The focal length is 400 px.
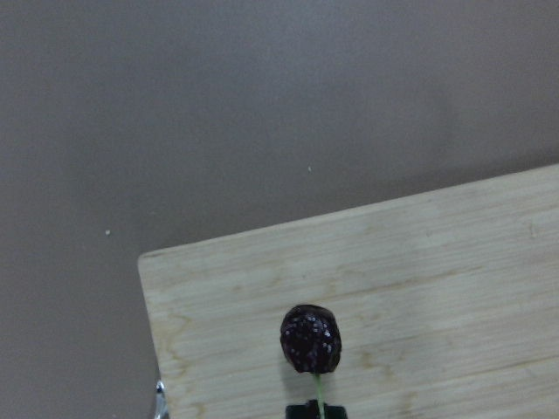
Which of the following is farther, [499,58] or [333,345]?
[499,58]

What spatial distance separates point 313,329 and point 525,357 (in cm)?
11.9

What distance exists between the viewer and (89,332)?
217 mm

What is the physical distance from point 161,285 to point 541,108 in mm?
217

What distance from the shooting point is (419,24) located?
21.5cm

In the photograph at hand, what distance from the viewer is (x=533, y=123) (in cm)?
21.2

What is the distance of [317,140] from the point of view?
21.5 centimetres

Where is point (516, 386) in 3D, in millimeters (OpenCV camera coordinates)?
(118, 89, 200)

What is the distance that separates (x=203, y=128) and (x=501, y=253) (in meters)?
0.166

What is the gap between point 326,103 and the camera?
0.216 m

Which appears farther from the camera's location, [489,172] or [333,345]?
[489,172]

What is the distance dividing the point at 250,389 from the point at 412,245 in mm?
108

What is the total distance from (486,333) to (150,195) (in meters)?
0.187

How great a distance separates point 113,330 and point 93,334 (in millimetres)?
11

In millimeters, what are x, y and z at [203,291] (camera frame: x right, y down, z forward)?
(-38, 42, 202)

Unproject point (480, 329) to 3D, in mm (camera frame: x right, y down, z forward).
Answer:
(100, 61, 201)

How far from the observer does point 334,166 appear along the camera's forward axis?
0.214m

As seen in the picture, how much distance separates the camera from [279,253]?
202 millimetres

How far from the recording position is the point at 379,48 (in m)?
0.215

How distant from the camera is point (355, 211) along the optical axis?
0.204 meters
